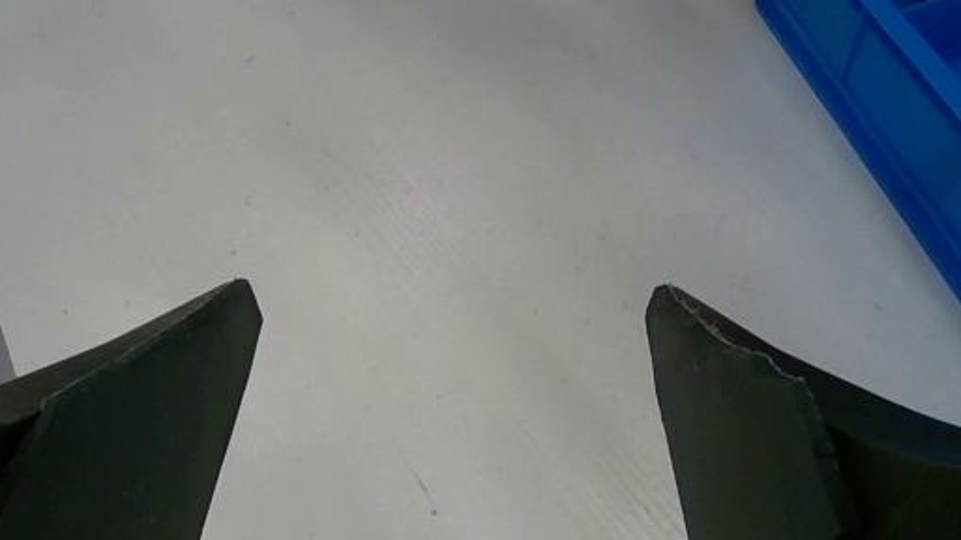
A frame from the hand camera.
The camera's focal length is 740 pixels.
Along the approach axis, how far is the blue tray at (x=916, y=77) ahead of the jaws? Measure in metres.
0.156 m in the pointing direction.

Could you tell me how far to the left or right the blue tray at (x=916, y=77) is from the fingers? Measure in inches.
Approximately 7.3 in right.

